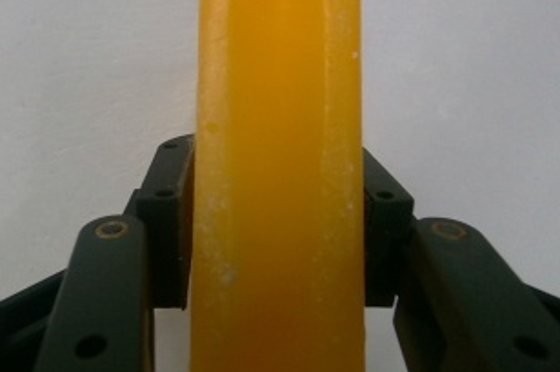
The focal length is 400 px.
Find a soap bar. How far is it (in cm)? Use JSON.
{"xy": [277, 309], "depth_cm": 7.2}
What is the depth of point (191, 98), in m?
0.14
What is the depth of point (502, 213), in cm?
14.2
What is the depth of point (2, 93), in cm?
13.4
